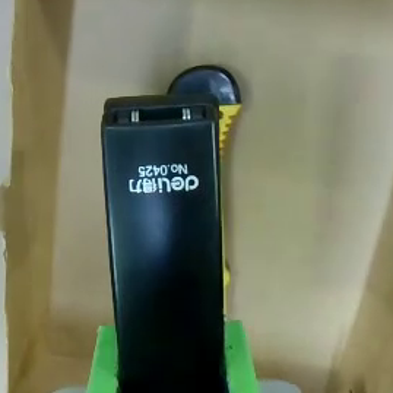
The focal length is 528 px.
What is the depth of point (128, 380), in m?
0.123
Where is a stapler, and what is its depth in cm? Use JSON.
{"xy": [164, 286], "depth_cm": 11.8}
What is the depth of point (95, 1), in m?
0.256
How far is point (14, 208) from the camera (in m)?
0.215
